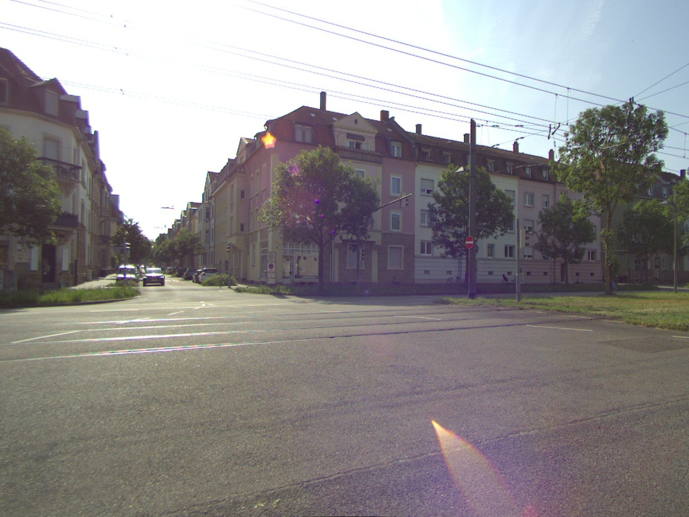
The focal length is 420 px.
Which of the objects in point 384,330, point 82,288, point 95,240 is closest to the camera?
point 384,330

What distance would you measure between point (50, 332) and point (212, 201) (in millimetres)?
60231

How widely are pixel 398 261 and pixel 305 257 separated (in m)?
9.73

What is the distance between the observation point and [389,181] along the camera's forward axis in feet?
139

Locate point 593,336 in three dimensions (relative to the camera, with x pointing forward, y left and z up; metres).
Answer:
(8.73, -5.19, -1.56)

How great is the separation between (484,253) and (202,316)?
41.6 m

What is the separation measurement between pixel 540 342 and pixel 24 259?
33.5 metres

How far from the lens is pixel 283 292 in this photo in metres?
28.4

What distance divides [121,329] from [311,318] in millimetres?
4564

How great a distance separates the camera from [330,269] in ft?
129

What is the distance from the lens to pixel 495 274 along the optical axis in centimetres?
4850

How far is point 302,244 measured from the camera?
127ft

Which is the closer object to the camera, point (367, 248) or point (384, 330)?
point (384, 330)

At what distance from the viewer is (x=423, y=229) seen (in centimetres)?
4416

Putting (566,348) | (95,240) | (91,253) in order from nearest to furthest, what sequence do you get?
(566,348) → (91,253) → (95,240)

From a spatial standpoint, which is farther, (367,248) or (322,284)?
(367,248)

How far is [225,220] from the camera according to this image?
55.9 metres

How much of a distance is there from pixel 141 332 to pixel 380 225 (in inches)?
1359

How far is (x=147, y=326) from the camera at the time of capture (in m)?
9.33

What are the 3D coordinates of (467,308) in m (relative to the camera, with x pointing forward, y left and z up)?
(14.23, -4.14, -1.63)

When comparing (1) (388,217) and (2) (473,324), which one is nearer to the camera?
(2) (473,324)

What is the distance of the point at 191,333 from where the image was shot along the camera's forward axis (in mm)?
8397

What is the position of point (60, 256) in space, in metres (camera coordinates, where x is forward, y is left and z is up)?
(31.79, 20.99, 0.11)
